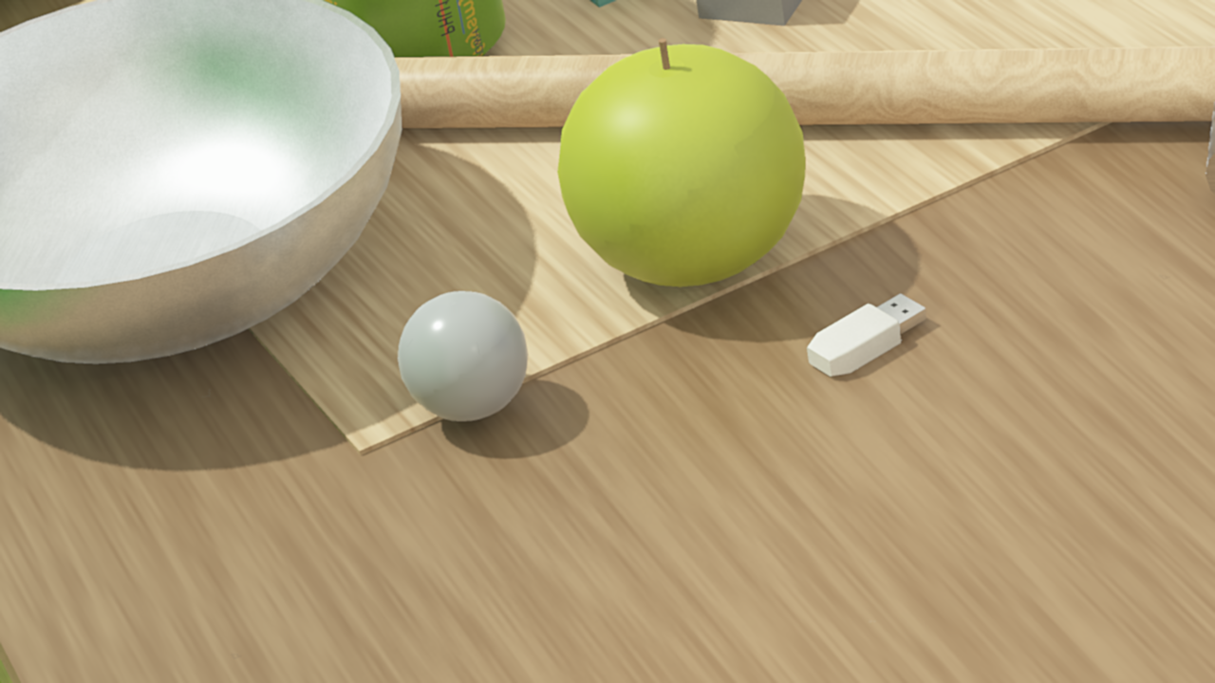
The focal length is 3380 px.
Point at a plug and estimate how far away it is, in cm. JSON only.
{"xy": [864, 335], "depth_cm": 105.0}
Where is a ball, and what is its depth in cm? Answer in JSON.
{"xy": [462, 356], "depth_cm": 102.9}
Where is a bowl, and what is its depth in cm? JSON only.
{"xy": [182, 168], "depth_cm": 118.5}
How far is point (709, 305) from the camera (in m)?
1.091
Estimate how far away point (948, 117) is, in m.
1.143
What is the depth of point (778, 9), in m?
1.220
